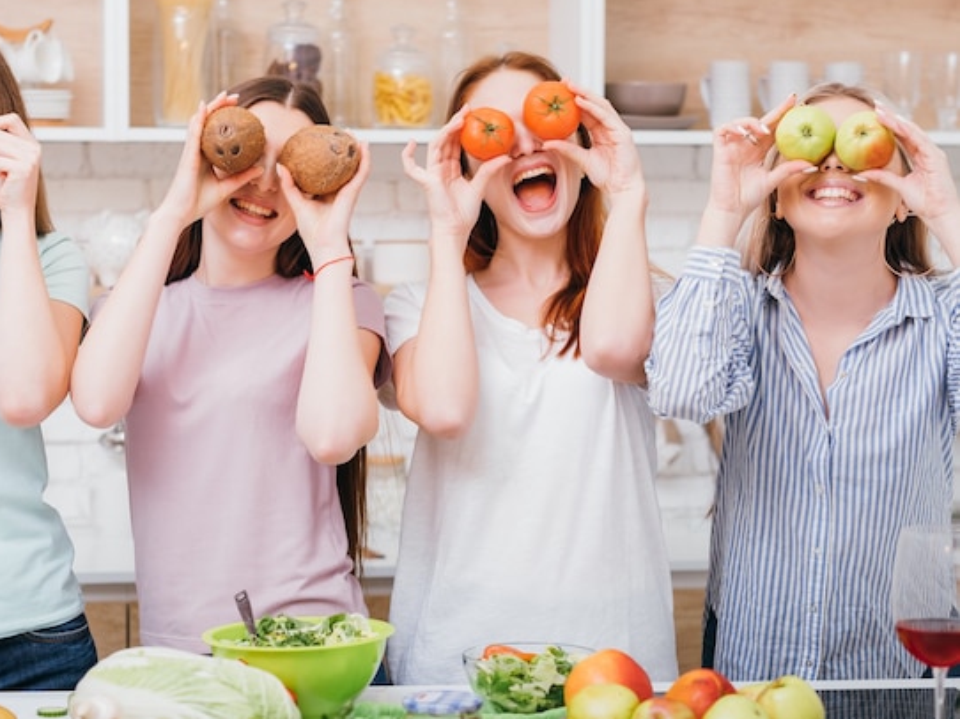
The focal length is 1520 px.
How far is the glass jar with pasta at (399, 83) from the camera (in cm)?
352.3
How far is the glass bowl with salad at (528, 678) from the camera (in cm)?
166.3
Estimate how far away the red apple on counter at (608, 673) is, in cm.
160.3
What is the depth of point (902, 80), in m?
3.654
